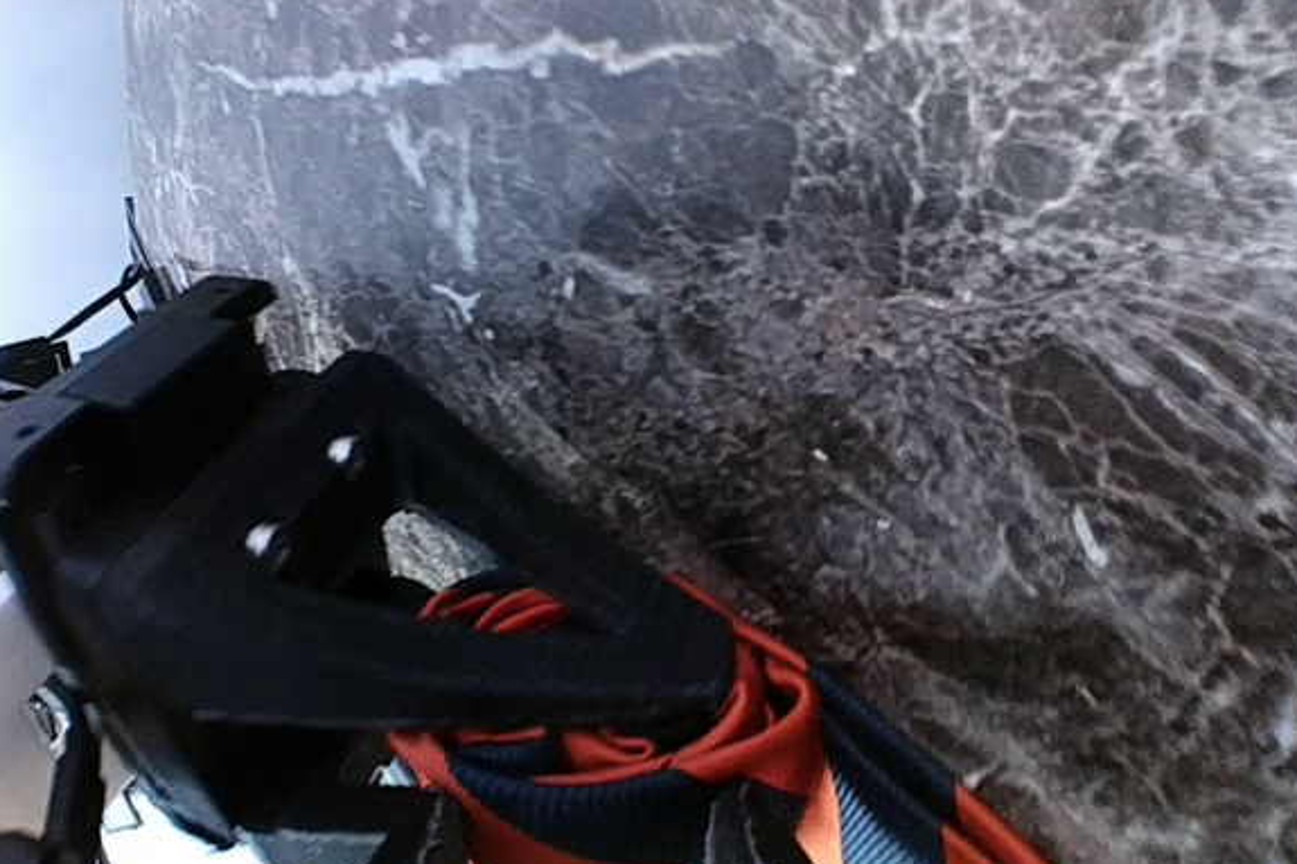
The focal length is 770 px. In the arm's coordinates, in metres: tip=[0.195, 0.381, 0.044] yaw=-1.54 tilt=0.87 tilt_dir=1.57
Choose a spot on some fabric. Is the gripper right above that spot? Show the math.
Fabric: at (589, 820)
Where the gripper would land: (760, 699)
Gap right in the image ~ 0.002 m
Gap up in the image ~ 0.004 m
Image right, in the arm's axes = (cos(yaw), sin(yaw)) = (cos(-1.54), sin(-1.54)) = (0.031, -1.000)
Image up, in the arm's axes = (-sin(yaw), cos(yaw)) = (1.000, 0.031)
Move = gap right * image right + gap up * image up = 0.002 * (0.031, -1.000) + 0.004 * (1.000, 0.031) = (0.004, -0.002) m
Goal = tip + move = (0.195, 0.381) + (0.004, -0.002) = (0.199, 0.379) m
Distance to move = sqrt(0.004**2 + (-0.002)**2) = 0.004 m
Lined up (within 0.02 m)? 0.004 < 0.02, so yes
